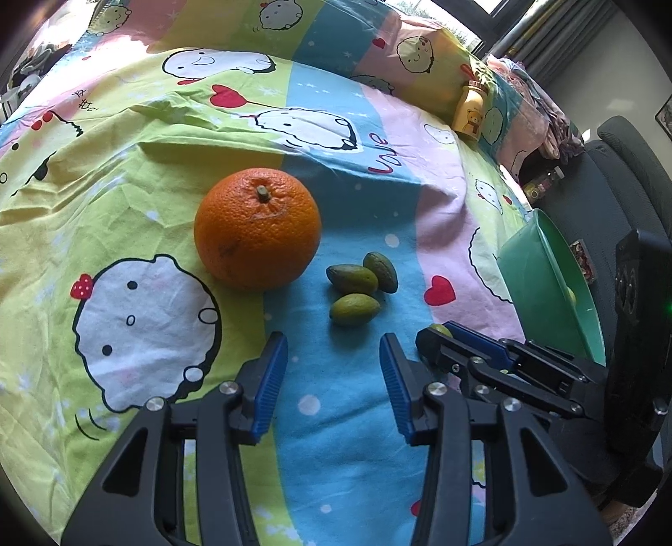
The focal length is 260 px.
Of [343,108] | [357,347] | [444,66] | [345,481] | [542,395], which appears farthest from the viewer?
[444,66]

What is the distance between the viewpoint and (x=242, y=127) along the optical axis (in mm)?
170

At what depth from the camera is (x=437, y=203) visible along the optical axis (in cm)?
21.7

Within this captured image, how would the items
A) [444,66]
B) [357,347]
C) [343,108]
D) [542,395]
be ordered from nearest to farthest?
[542,395]
[357,347]
[343,108]
[444,66]

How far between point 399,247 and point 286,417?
0.485 feet

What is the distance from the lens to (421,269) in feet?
0.643

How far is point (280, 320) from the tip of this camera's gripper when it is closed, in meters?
0.032

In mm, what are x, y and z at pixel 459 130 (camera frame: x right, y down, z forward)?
(259, -306, 439)

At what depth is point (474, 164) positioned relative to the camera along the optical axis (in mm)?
395

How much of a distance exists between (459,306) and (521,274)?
77 millimetres

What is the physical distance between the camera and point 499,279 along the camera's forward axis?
0.191m

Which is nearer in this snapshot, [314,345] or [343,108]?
[314,345]

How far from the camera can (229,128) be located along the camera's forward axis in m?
0.165

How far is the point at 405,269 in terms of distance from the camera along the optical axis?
7.55 inches

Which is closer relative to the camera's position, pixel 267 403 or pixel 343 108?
pixel 267 403

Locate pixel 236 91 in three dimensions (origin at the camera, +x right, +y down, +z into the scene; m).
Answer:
(-0.105, -0.191, 0.203)

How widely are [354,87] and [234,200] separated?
36.4 cm

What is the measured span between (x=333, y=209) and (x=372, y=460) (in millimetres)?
160

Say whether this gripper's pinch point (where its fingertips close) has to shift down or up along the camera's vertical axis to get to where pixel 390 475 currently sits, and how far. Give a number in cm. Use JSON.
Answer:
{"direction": "down", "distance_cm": 7.7}

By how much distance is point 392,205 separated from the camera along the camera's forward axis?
0.200 meters

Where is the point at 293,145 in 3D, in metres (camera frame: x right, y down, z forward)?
(-0.030, -0.090, 0.161)

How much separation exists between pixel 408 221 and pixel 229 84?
0.769ft

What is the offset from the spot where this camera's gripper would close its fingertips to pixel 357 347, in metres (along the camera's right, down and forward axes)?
(0.012, 0.007, 0.014)

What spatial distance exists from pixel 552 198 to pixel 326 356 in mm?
864

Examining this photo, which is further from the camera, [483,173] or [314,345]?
[483,173]

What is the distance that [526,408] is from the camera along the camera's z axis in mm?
61

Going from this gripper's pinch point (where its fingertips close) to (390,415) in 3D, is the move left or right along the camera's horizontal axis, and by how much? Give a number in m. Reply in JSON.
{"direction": "right", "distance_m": 0.031}
